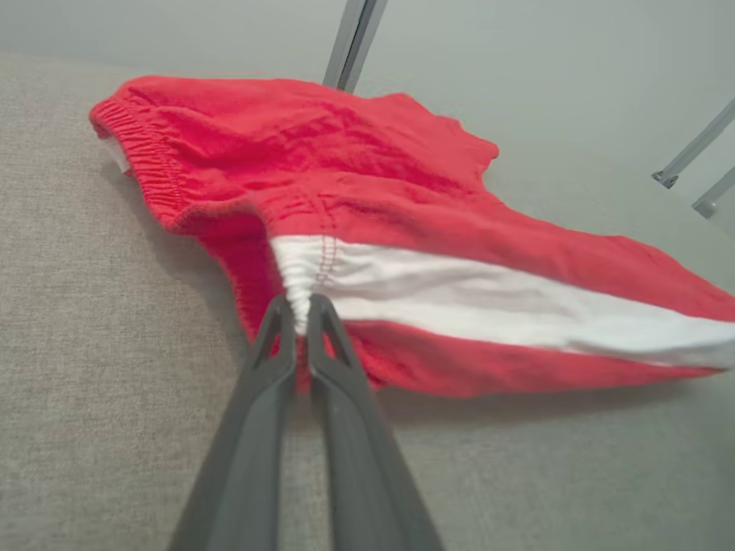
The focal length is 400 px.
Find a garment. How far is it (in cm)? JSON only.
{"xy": [527, 315], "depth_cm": 13.9}
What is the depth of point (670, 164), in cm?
104.8
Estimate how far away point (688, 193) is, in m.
1.021
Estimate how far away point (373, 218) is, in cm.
12.5
